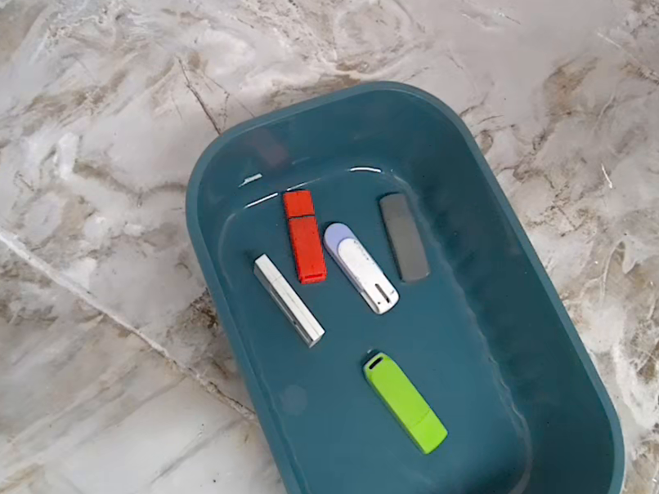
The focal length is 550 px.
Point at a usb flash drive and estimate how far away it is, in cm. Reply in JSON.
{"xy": [360, 265], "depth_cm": 32.2}
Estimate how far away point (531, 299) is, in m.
0.293
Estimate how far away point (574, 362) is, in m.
0.281
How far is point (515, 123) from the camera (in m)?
0.382
